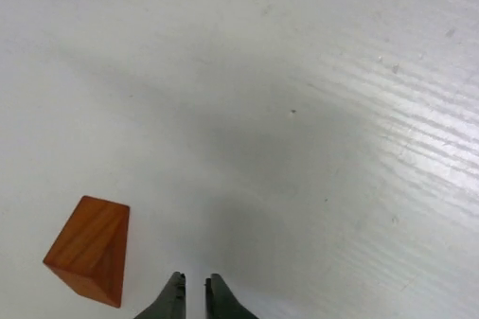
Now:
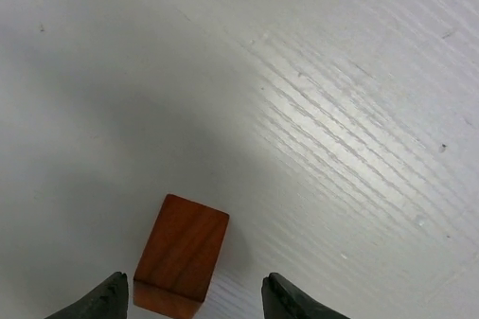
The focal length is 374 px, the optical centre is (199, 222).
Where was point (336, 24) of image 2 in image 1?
[171, 29]
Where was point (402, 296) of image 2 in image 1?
[297, 269]
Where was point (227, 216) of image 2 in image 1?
[126, 207]
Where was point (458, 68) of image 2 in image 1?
[282, 37]
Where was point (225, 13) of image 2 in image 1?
[92, 45]
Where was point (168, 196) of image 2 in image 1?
[83, 197]
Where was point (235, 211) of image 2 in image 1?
[132, 202]
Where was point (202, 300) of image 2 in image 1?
[92, 277]
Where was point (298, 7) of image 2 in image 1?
[140, 24]
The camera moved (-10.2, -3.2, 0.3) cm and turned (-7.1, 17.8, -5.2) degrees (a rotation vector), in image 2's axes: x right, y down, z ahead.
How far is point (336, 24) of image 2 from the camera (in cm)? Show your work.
In image 1: (171, 29)
Lens distortion: small
Without the rotation = (171, 29) rotated by (7.1, -17.8, 5.2) degrees = (63, -59)
Disparity in x = 63 - 336 = -273 px
Pixels from centre = 63 - 199 = -136 px
Depth = (focal length * move right - pixels from centre * move ahead) / disparity = (374 * (-10.2) - (-136) * 0.3) / (-273) = (-3814.8 - (-40.8)) / (-273) = -3774 / (-273) = 13.8 cm
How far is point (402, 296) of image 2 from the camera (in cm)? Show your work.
In image 1: (297, 269)
Lens distortion: small
Without the rotation = (297, 269) rotated by (7.1, -17.8, 5.2) degrees = (176, 225)
Disparity in x = 176 - 402 = -226 px
Pixels from centre = 176 - 199 = -23 px
Depth = (focal length * move right - pixels from centre * move ahead) / disparity = (374 * (-10.2) - (-23) * 0.3) / (-226) = (-3814.8 - (-6.9)) / (-226) = -3807.9 / (-226) = 16.8 cm
